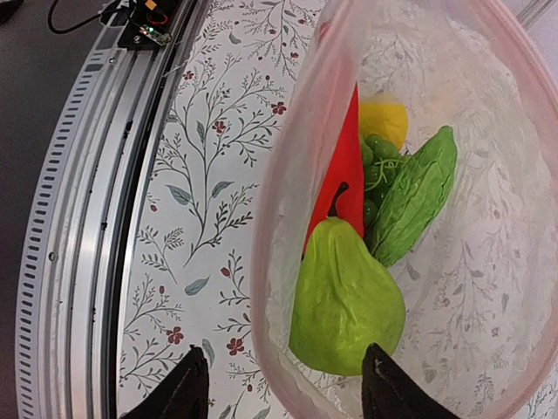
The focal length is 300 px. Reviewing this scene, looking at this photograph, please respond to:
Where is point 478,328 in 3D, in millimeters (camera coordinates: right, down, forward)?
(265, 162, 313)

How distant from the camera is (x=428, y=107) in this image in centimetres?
39.2

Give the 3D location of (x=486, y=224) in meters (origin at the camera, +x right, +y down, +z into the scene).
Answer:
(0.294, 0.025, 0.355)

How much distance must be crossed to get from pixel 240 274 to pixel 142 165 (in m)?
0.17

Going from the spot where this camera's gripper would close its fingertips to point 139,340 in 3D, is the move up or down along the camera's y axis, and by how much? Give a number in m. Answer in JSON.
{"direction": "down", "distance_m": 0.085}

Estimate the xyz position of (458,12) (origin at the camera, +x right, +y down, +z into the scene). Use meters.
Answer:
(0.419, -0.458, 0.508)

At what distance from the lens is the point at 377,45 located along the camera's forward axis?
0.41 m

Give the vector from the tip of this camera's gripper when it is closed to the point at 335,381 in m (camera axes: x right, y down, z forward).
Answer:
(0.058, 0.134, 0.184)

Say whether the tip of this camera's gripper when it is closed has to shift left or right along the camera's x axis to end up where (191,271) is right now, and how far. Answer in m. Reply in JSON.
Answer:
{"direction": "left", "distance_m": 0.092}

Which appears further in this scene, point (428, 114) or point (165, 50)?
point (428, 114)

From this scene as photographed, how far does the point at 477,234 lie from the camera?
1.143 feet

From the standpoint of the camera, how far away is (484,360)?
303 mm

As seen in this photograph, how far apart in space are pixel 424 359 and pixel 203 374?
0.31 m

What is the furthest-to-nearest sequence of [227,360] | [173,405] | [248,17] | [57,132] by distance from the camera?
[248,17], [57,132], [227,360], [173,405]

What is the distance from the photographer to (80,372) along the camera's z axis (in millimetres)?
241

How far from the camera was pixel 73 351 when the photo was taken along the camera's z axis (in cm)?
24.6

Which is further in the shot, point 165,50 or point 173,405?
point 165,50

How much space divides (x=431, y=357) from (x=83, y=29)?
0.70m

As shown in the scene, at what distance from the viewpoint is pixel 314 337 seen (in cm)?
13.5

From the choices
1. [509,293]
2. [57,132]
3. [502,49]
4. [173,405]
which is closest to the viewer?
[173,405]

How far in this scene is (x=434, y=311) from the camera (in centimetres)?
31.3

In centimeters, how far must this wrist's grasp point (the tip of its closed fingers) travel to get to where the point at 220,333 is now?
20.9

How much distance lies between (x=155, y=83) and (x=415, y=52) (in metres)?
0.41

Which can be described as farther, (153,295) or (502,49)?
(502,49)

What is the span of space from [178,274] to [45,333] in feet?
0.60

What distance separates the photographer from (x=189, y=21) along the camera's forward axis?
37.8 centimetres

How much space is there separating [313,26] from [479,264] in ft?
1.40
